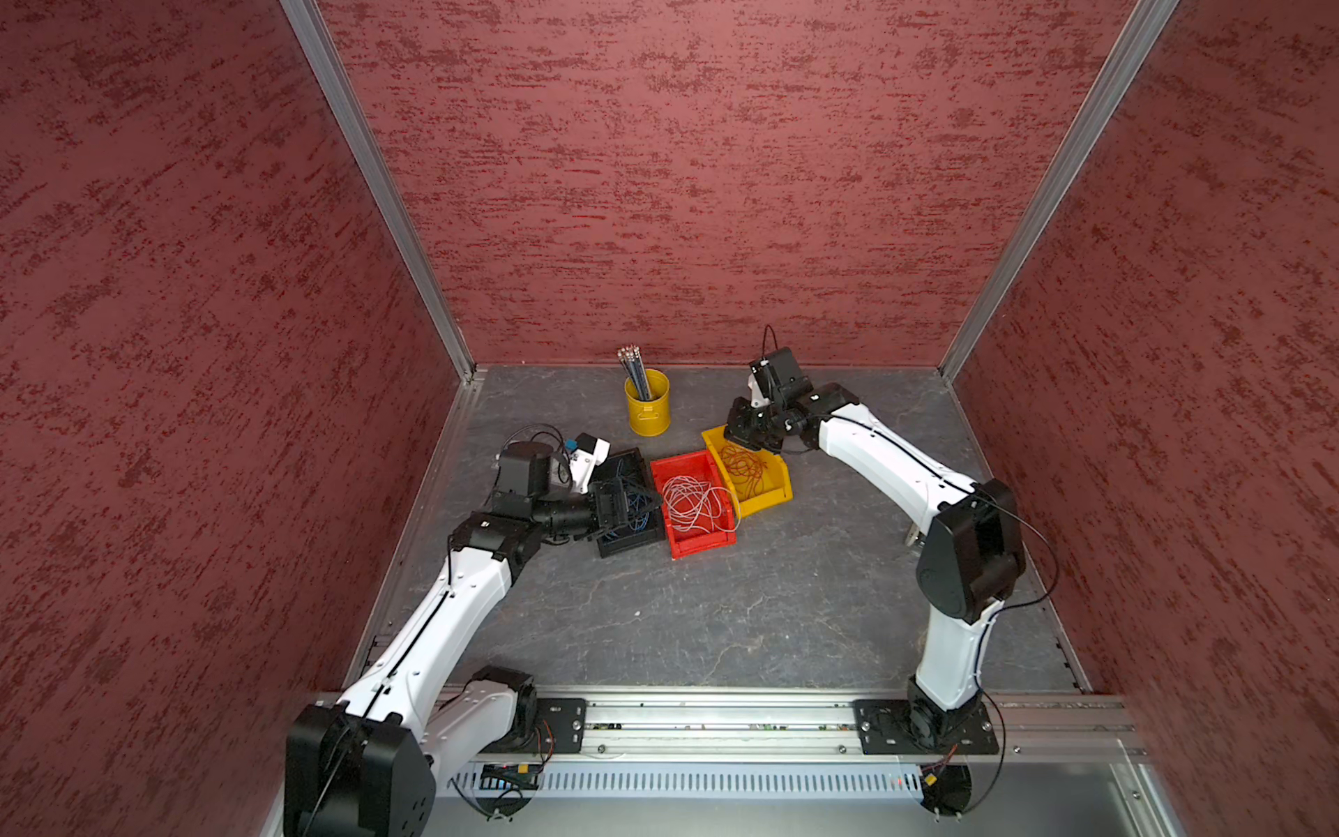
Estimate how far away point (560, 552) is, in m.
0.93
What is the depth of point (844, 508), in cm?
98.9
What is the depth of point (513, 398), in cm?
118.2
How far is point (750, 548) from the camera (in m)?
0.95
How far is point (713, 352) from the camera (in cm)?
123.8
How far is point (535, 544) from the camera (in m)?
0.61
